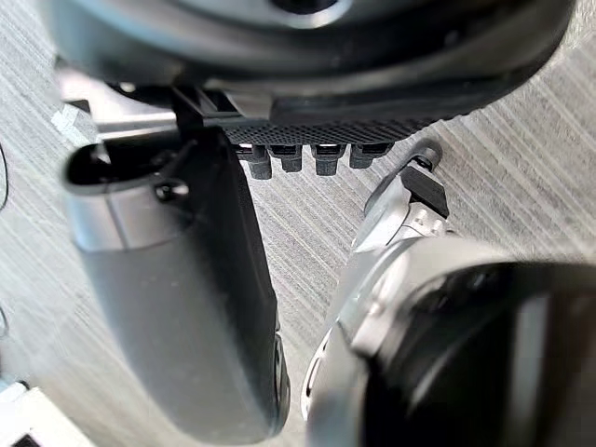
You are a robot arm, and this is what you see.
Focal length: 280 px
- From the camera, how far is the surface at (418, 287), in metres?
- 0.169 m
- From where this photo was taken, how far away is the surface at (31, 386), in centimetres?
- 112.6 cm
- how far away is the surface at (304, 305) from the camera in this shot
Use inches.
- 28.0 in
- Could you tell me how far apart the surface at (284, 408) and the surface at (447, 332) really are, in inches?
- 2.5 in
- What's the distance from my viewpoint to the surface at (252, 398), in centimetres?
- 6.9 cm
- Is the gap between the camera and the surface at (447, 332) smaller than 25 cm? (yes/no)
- Yes
